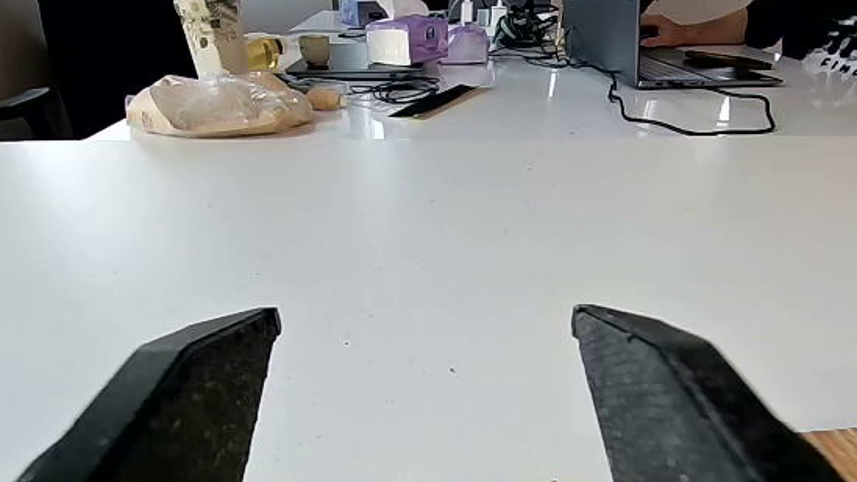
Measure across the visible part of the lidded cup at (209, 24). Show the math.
Actual size ≈ 7.3 cm
Opposite edges: (183, 27), (239, 21)
Apparent size = √((239 - 183)² + (27 - 21)²) = 56 px
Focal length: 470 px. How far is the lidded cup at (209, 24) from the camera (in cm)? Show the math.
Distance from the camera = focal length · actual size / apparent size = 470 · 7.3 / 56 = 61.3 cm
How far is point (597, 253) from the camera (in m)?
0.32
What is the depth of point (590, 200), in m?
0.39
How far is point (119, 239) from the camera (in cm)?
33.6
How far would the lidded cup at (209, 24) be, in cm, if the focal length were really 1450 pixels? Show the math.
Distance from the camera = focal length · actual size / apparent size = 1450 · 7.3 / 56 = 189.0 cm
